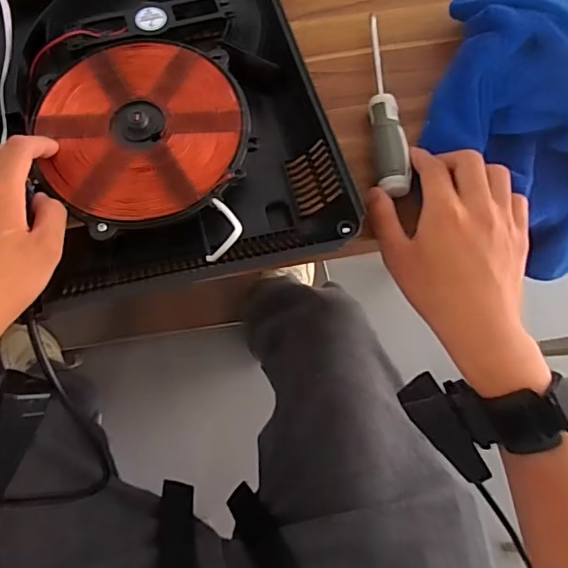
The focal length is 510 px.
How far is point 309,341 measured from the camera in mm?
592

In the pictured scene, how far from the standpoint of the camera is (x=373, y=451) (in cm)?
53.2

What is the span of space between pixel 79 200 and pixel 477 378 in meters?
0.284

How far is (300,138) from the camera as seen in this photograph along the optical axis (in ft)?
1.330

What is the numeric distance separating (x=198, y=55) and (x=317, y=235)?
6.50 inches

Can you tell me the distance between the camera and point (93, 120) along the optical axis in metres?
0.347

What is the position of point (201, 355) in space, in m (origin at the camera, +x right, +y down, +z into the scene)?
(-0.167, 0.134, 1.018)

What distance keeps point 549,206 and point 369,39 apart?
0.202 metres

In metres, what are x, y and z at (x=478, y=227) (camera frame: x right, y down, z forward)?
(0.123, -0.040, 0.356)

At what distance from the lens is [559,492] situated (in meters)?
0.360

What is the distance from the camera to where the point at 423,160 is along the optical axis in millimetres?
395

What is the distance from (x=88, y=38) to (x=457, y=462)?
41.7cm

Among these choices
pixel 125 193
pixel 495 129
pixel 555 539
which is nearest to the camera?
pixel 125 193

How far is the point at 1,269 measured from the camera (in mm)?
270

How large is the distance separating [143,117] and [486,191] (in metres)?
0.243

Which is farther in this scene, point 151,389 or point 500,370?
point 151,389

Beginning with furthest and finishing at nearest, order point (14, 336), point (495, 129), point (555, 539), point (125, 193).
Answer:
point (14, 336), point (495, 129), point (555, 539), point (125, 193)

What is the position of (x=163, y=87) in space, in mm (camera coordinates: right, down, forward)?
(-91, -149, 361)

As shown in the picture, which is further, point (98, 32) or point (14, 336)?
point (14, 336)

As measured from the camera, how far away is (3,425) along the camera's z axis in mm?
297

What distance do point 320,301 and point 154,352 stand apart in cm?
51.3

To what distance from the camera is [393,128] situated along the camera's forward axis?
0.408 metres
